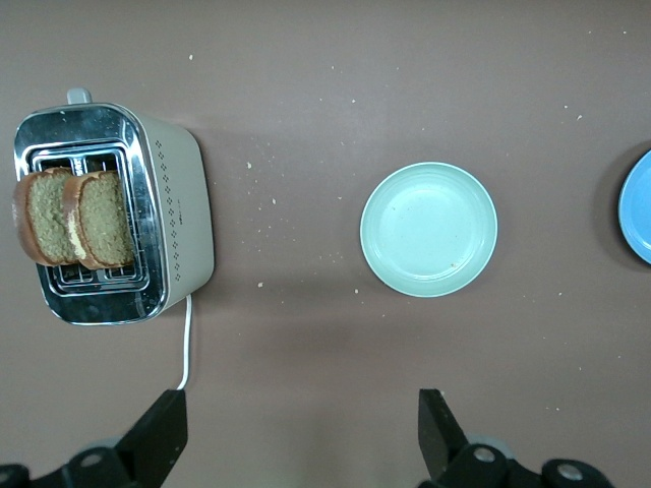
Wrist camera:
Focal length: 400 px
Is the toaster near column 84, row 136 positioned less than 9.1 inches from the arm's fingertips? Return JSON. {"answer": false}
